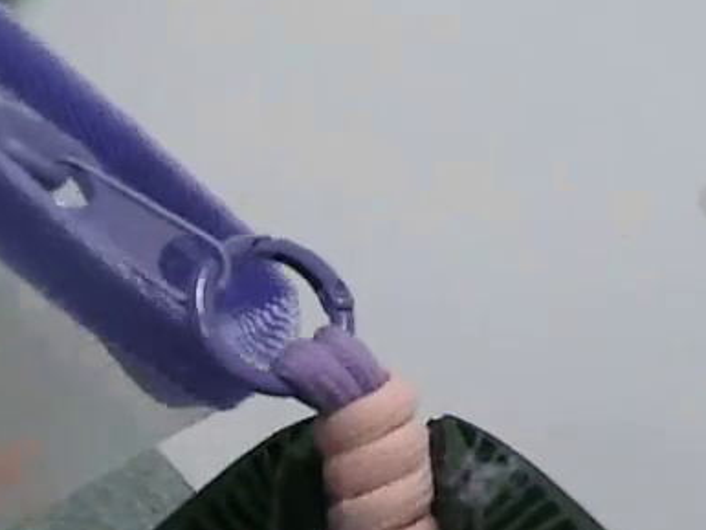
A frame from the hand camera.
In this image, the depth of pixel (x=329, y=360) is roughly 4.5in.
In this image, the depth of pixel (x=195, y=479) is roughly 20.1in.
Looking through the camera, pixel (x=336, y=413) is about 4.5in away.
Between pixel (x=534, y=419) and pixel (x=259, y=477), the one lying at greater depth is pixel (x=534, y=419).
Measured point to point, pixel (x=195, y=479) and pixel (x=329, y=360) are 16.6in apart.
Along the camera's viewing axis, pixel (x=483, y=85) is 18.7in out.
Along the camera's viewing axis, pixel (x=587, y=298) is 18.2in out.
